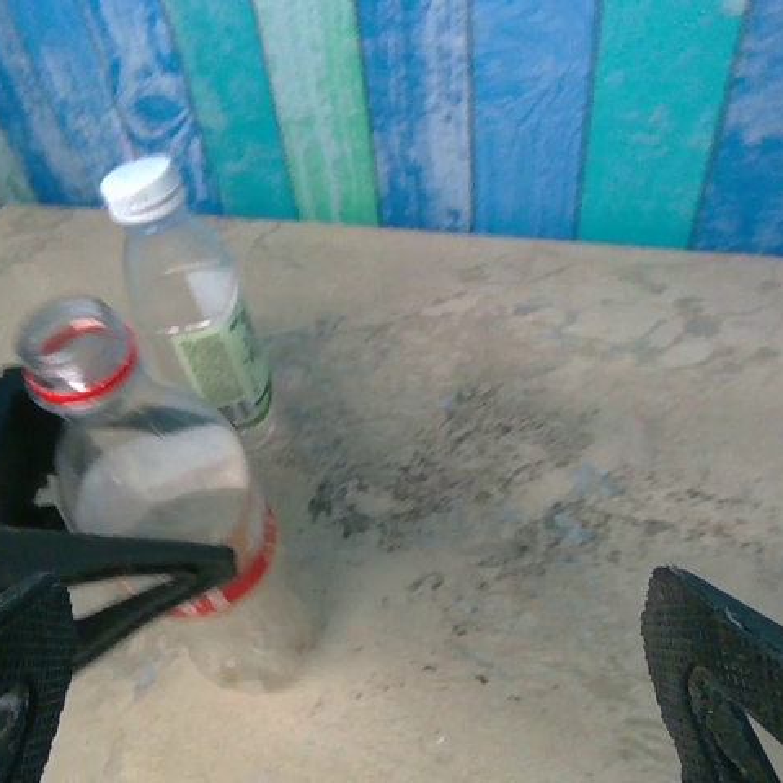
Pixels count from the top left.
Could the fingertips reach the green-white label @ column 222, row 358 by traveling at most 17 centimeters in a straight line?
No
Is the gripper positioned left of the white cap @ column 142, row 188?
No
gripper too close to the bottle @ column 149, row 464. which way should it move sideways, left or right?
Right
